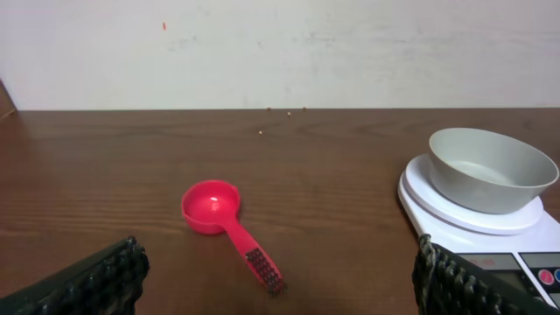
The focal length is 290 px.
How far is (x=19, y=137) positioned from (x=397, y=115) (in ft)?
2.35

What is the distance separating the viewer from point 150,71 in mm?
562

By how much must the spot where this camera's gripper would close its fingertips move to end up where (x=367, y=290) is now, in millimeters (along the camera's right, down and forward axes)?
(79, 88, 164)

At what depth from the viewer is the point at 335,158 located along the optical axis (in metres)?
0.45

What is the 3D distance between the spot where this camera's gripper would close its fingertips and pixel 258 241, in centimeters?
22.2

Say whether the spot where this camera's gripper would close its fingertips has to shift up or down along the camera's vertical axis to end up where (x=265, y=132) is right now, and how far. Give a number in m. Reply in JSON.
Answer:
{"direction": "up", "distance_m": 0.080}

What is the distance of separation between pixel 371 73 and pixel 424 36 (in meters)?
0.12

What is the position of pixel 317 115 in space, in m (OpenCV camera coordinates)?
(0.072, -0.088, 0.585)

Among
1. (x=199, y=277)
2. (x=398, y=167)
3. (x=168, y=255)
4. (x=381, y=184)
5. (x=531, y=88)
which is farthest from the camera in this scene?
(x=531, y=88)

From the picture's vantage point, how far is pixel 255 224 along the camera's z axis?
32.9cm

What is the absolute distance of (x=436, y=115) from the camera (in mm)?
588

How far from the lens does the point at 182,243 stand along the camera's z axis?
30.5cm

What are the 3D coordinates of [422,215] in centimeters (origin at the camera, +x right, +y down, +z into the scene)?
(15.2, 6.3, 30.8)

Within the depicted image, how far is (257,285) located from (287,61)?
1.409 feet

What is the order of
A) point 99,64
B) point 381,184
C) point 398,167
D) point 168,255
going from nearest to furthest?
point 168,255 → point 381,184 → point 398,167 → point 99,64

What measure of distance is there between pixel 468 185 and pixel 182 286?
29.0 cm

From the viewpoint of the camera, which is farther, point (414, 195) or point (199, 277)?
point (414, 195)

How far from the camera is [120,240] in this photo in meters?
0.31

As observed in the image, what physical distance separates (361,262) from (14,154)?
55.2cm

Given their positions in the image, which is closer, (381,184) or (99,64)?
(381,184)

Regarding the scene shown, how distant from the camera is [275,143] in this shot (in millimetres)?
486

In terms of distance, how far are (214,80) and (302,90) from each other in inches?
7.08

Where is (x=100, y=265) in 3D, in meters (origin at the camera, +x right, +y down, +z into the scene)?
(-0.049, 0.029, 0.076)

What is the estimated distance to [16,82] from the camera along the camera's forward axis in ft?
1.86

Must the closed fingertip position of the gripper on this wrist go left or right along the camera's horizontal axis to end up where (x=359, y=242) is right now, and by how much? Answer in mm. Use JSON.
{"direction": "right", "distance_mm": 84}

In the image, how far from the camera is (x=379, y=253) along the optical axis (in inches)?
11.62
